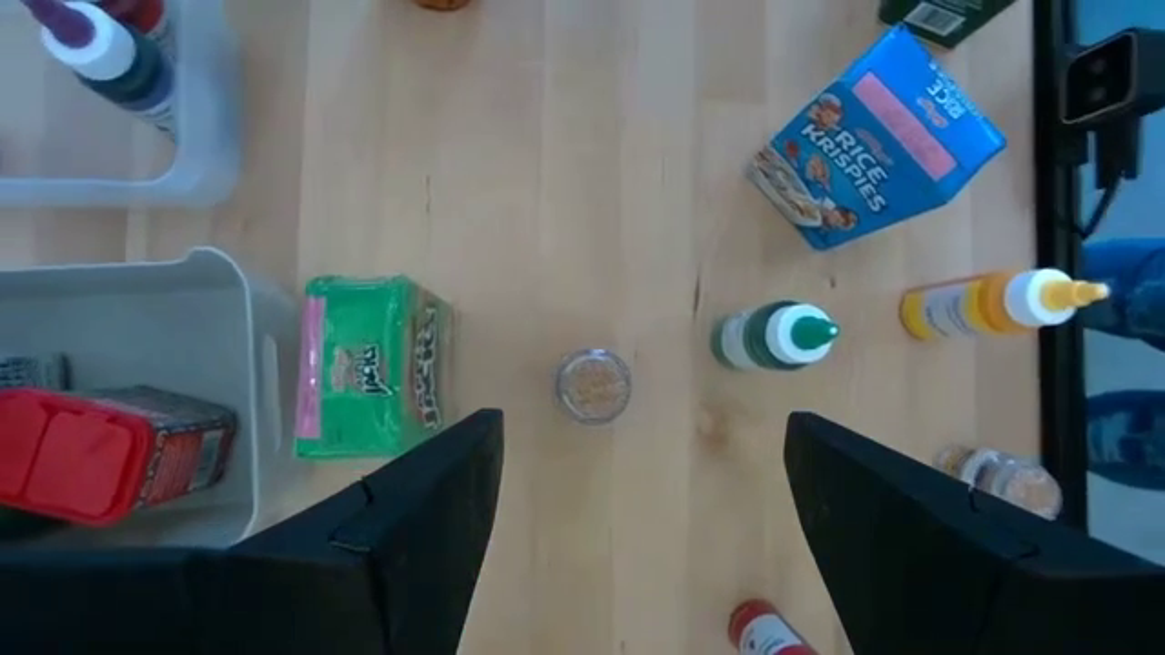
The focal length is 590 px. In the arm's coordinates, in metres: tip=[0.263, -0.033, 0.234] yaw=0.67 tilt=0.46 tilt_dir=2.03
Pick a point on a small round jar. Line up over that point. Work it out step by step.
Small round jar: at (592, 384)
Going straight down, the gripper lands at: (571, 409)
Gap right in the image: about 0.010 m
Gap up in the image: about 0.013 m
Image right, in the arm's axes = (cos(yaw), sin(yaw)) = (cos(0.67), sin(0.67)) = (0.784, 0.621)
Image up, in the arm's axes = (-sin(yaw), cos(yaw)) = (-0.621, 0.784)
Move = gap right * image right + gap up * image up = 0.010 * (0.784, 0.621) + 0.013 * (-0.621, 0.784) = (0.000, 0.016) m
New position = tip + move = (0.263, -0.033) + (0.000, 0.016) = (0.263, -0.017) m
Distance to move = sqrt(0.000^2 + 0.016^2) = 0.016 m
Lined up to begin with (within 0.02 m)? 0.016 < 0.02, so yes
